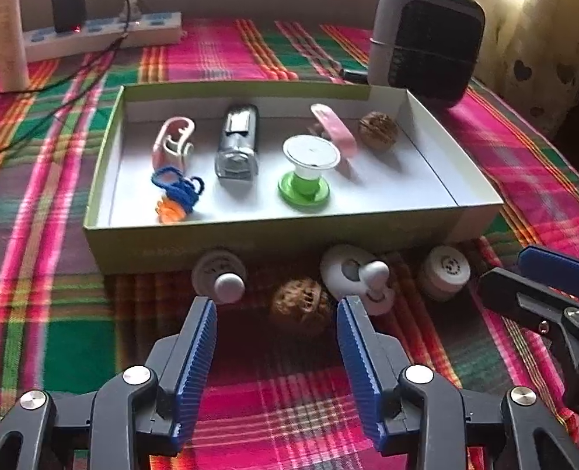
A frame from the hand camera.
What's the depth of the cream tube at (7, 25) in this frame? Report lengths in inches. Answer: 9 inches
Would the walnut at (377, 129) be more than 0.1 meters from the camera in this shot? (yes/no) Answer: yes
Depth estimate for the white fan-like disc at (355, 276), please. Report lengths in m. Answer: 0.16 meters
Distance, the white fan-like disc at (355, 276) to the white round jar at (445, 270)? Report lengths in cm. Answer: 6 centimeters
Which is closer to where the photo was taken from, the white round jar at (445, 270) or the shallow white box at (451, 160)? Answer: the white round jar
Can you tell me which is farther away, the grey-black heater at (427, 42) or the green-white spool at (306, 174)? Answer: the grey-black heater
